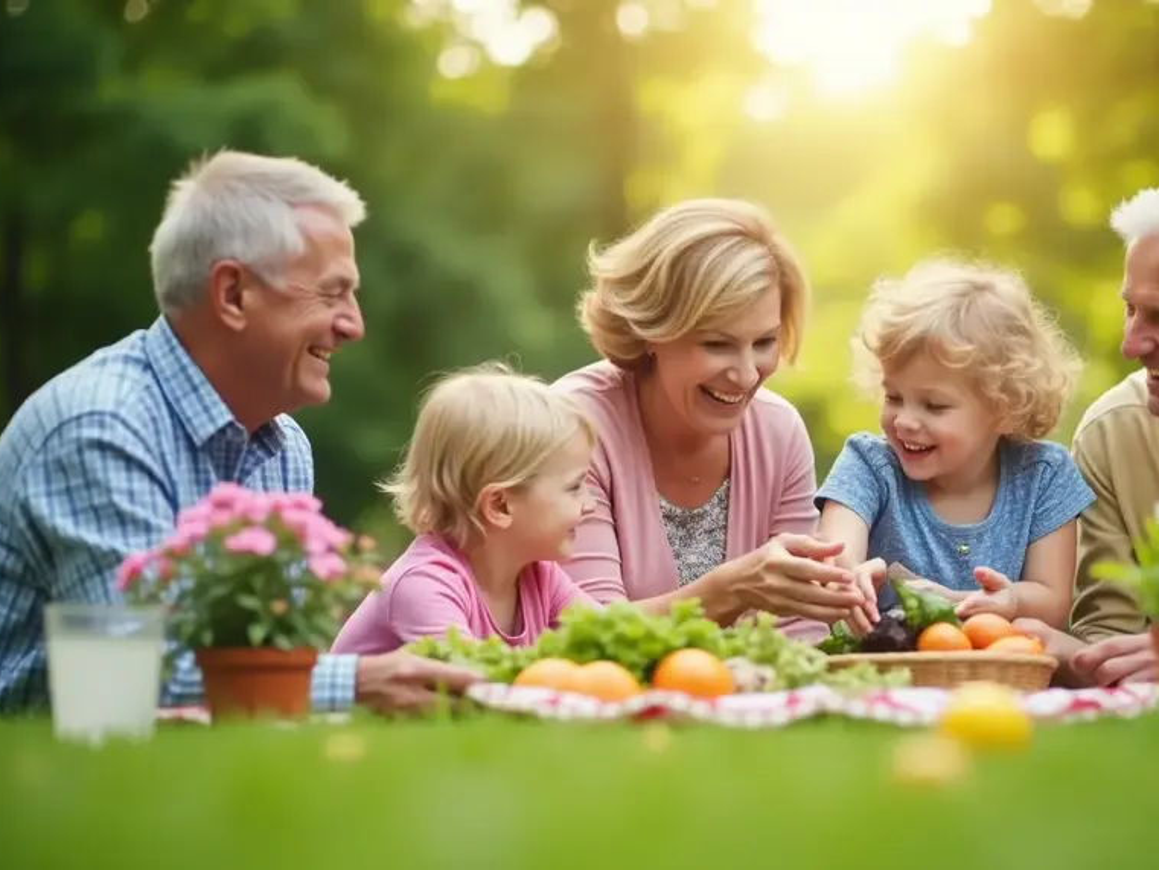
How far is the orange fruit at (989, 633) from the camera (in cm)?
494.9
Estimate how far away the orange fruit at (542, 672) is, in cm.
414.8
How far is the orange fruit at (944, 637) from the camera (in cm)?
485.9
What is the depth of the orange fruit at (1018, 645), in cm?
472.3
